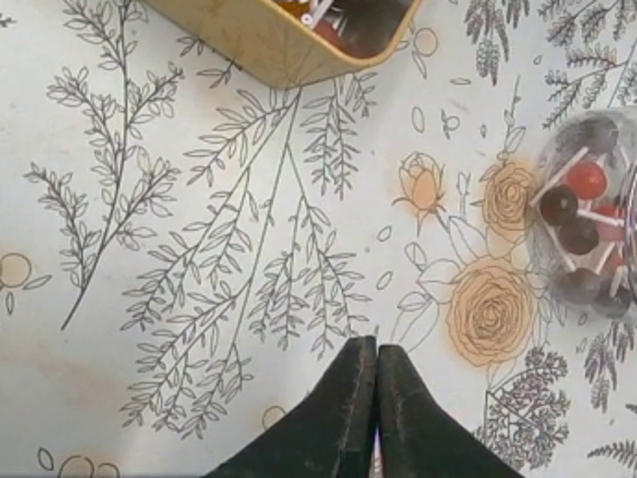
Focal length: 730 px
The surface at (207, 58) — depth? 21.1 cm.
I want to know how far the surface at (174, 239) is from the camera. 21.0 cm.
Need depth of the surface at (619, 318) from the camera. 26.2 cm.
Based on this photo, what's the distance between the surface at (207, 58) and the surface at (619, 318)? 17.3 cm.
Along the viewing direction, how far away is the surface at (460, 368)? 25.6 cm.
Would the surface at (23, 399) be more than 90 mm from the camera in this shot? Yes.
